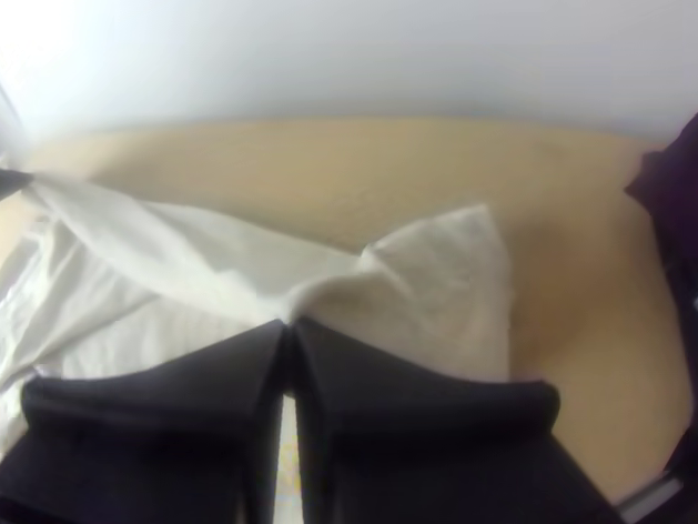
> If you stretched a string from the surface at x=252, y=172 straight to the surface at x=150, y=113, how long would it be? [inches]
16.4
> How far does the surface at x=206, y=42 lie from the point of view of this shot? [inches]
18.8
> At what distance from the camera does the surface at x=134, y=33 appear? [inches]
18.8
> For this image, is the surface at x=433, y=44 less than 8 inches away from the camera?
Nope.
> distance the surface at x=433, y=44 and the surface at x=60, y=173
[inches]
23.6
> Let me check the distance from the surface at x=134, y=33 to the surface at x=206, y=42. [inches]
5.9
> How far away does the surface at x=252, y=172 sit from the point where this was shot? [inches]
15.0
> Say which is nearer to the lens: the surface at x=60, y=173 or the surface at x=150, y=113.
surface at x=60, y=173
